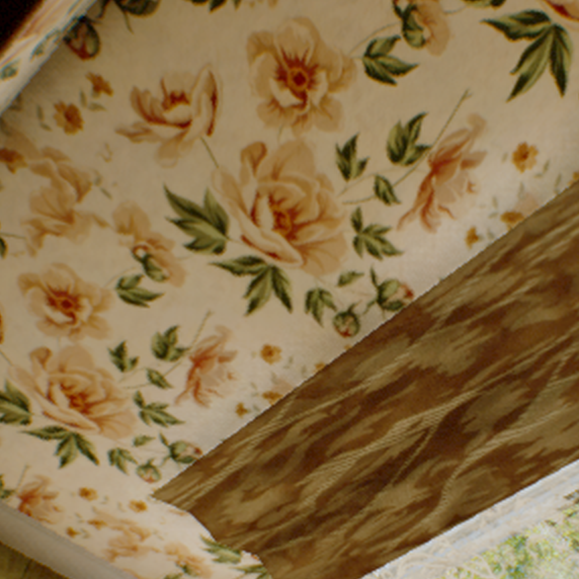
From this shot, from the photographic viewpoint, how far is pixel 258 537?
78.0 inches

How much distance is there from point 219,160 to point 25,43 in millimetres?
444

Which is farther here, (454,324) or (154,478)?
(154,478)

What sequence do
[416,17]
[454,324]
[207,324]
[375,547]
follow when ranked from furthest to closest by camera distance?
[375,547] > [207,324] > [454,324] > [416,17]

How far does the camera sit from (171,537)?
2143mm

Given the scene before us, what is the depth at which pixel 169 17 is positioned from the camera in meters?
1.46

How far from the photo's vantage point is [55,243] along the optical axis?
1700 millimetres

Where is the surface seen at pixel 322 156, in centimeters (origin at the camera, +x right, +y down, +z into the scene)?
(9, -28, 154)

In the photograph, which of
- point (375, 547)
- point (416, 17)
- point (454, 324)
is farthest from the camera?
point (375, 547)

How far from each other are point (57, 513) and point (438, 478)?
4.05 ft

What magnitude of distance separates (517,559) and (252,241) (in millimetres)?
17208

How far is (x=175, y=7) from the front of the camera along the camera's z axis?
1.45 meters

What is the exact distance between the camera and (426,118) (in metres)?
1.49

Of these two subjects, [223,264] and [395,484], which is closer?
[223,264]

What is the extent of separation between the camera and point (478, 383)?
1.64 metres

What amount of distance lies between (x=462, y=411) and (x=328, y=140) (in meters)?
0.78

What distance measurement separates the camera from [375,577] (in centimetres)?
231

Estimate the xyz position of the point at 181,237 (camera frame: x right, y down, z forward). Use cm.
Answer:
(-25, -11, 166)

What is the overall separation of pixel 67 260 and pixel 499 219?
3.44 feet

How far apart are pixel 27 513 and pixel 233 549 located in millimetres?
663

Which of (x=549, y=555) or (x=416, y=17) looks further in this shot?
(x=549, y=555)

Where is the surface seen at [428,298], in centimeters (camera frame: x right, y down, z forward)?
(34, 3, 155)

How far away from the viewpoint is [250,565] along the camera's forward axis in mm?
2186
